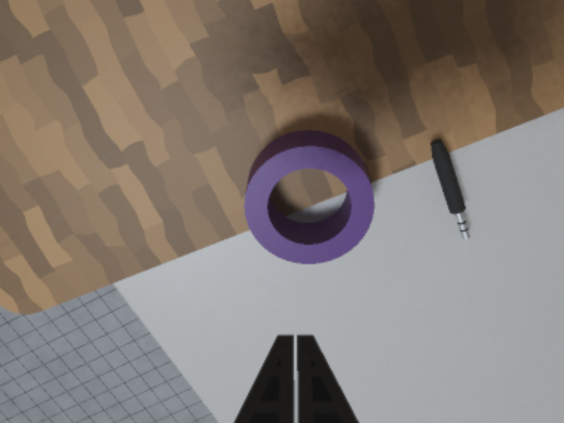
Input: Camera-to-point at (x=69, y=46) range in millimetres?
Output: Close to 228 mm.
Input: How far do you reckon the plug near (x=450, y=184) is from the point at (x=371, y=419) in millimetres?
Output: Straight line: 129 mm.
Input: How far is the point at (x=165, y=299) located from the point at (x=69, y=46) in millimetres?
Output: About 114 mm.
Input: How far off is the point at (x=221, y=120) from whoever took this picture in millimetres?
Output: It's about 240 mm away.
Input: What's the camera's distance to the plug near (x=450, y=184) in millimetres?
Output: Roughly 243 mm.
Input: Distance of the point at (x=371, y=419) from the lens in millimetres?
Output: Approximately 304 mm.
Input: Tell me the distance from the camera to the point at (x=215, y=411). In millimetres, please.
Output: Roughly 303 mm.
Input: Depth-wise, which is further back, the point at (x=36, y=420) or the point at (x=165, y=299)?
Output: I think the point at (x=36, y=420).
